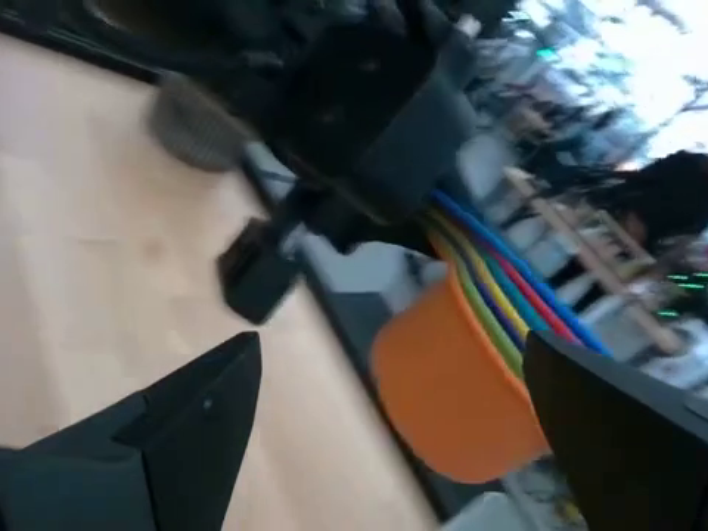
**Question:** Please tell me the depth of the cups located at column 452, row 387 as seen from the camera. Report lengths in inches. Leave out the unit.
**Answer:** 8

**Question:** How far from the camera would you say the spot at column 606, row 328 is? Report lengths in inches. Leave out the unit.
**Answer:** 101

**Question:** What's the distance from my viewpoint to the spot at column 455, row 117? Report lengths in inches. Leave out the unit.
**Answer:** 6

**Question:** Estimate the distance from the camera to the spot at column 140, row 53. Report lengths in inches. Leave out the unit.
**Answer:** 7

**Question:** So how far away from us is the spot at column 680, row 81 in this picture? Report lengths in inches. Leave out the unit.
**Answer:** 140

